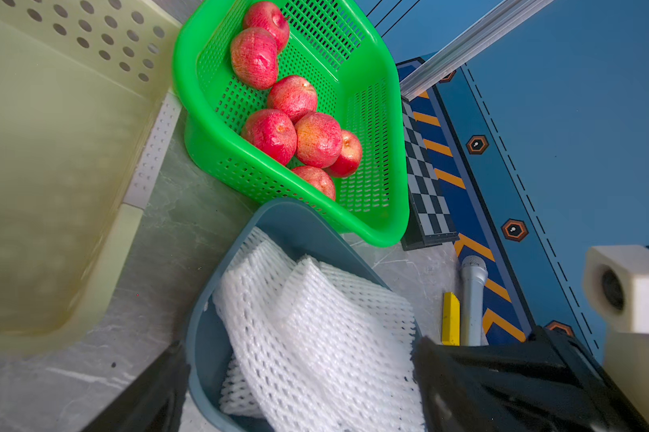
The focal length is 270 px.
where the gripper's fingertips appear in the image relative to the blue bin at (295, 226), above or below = Below.
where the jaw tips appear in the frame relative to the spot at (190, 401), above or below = Above.
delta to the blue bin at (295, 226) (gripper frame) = 0.8 cm to the left; 4.9 cm down; 15.9 cm forward.
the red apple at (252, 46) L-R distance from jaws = 5.7 cm to the left.
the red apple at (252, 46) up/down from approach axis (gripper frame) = 9.7 cm up.
